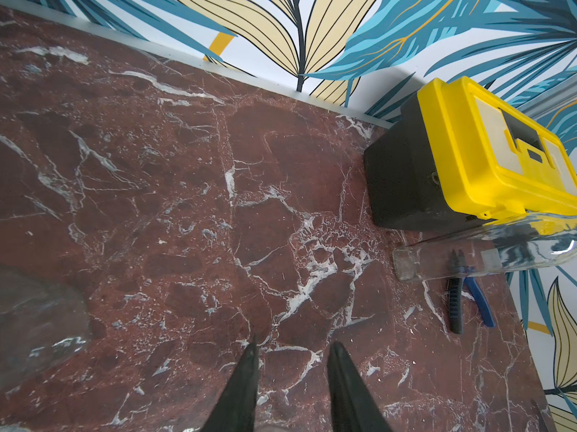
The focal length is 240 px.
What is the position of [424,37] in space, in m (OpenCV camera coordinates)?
(0.220, -0.271, 0.386)

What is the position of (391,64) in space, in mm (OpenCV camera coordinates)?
(183, -252, 426)

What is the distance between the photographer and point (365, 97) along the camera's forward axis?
1.596ft

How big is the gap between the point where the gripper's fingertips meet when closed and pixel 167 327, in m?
0.20

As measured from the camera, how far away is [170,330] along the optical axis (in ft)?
0.79

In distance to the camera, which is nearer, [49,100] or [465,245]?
[49,100]

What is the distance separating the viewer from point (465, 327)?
44.2 cm

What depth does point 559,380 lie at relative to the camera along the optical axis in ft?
1.66

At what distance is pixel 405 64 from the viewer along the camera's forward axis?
0.43m

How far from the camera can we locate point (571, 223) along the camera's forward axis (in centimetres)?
24.1

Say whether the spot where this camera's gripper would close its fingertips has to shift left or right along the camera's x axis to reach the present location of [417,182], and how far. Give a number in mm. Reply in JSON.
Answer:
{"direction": "right", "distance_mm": 173}

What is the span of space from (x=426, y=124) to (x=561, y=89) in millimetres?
473

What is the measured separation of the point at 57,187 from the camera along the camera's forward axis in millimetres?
234

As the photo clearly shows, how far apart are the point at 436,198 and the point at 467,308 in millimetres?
296

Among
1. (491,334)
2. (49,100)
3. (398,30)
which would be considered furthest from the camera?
(491,334)

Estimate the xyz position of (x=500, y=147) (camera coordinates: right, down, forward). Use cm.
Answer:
(26.2, -8.0, 29.4)

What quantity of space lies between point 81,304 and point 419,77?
1.943 ft

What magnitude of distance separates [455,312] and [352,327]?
0.22 meters

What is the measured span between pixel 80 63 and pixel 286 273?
32.7cm

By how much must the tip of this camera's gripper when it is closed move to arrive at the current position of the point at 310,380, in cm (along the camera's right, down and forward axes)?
(0.4, -0.4, -2.3)

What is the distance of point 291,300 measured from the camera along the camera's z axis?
1.001 ft

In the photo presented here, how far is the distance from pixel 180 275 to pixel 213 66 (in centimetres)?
29.2

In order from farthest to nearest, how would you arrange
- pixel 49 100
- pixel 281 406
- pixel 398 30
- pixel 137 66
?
pixel 398 30
pixel 137 66
pixel 49 100
pixel 281 406

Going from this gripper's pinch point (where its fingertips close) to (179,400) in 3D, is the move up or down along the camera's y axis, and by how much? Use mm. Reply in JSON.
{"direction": "down", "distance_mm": 111}

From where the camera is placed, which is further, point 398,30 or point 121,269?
point 398,30

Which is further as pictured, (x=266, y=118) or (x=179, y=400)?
(x=266, y=118)

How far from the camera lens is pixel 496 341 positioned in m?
0.47
